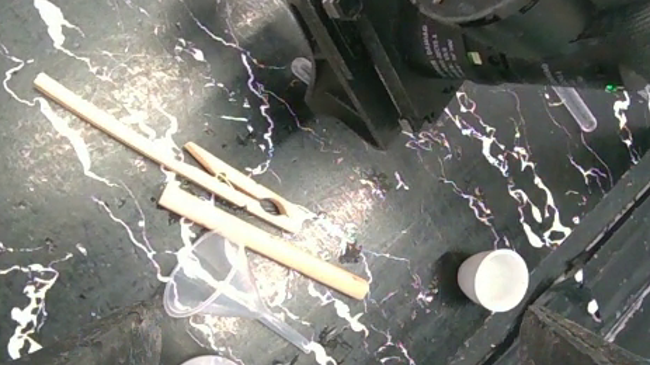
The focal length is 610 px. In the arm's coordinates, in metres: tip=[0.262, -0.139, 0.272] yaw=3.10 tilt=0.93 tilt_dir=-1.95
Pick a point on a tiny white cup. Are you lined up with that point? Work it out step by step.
Tiny white cup: pixel (494, 278)
Going straight down, the gripper lands at: (174, 263)
Error right in the picture ≈ 0.220 m
Error up in the picture ≈ -0.013 m
Picture right, in the arm's axes = (cos(yaw), sin(yaw)) = (cos(3.10), sin(3.10)) = (-0.999, 0.042)
Picture up, in the arm's axes = (-sin(yaw), cos(yaw)) = (-0.042, -0.999)
Move = error right × picture right + error up × picture up = 0.220 × (-0.999, 0.042) + (-0.013) × (-0.042, -0.999) = (-0.219, 0.022) m
Goal = tip + move = (0.262, -0.139) + (-0.219, 0.022) = (0.043, -0.117) m
Distance to move = √((-0.219)² + 0.022²) = 0.220 m
Lined up (within 0.02 m)? 0.220 ≥ 0.02, so no
